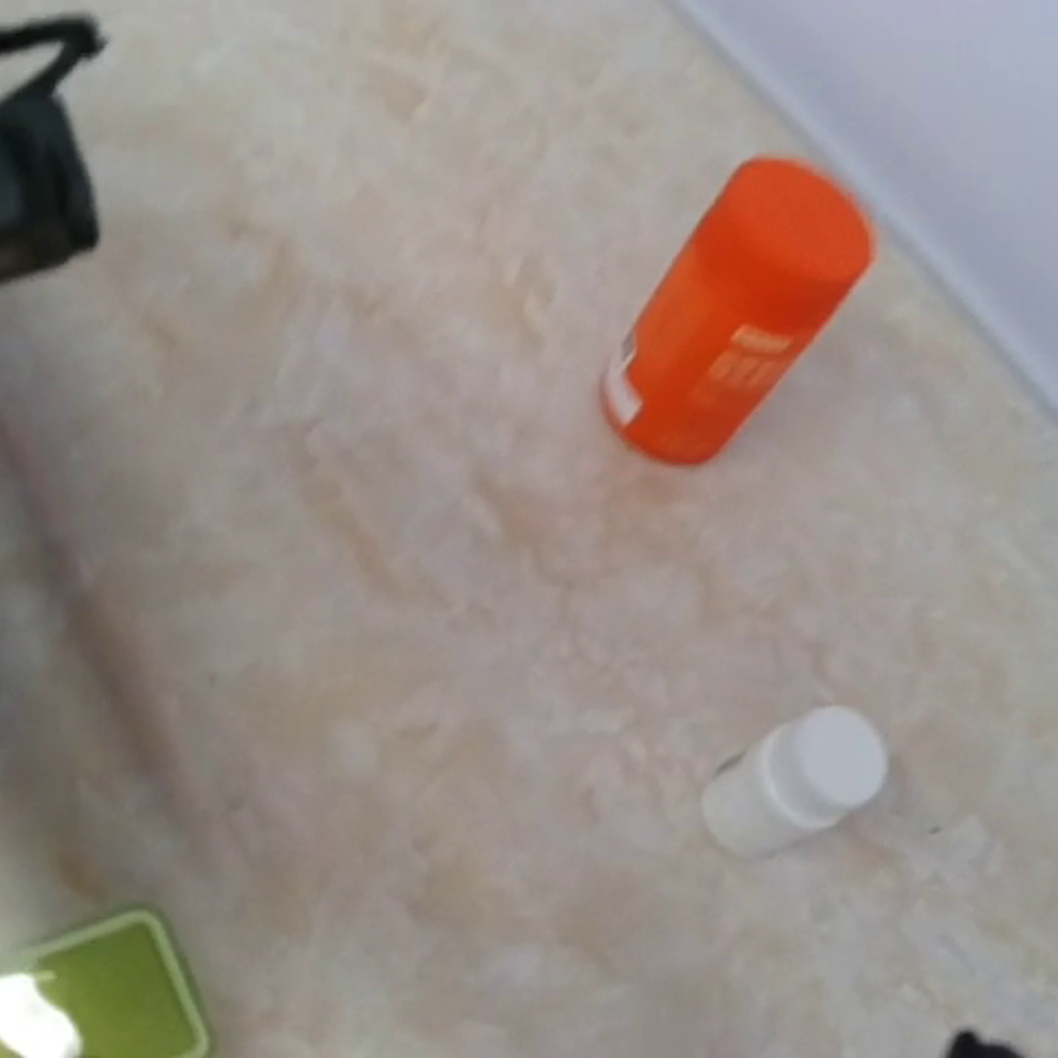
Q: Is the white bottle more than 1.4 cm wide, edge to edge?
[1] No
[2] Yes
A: 2
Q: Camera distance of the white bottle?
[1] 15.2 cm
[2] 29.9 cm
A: 2
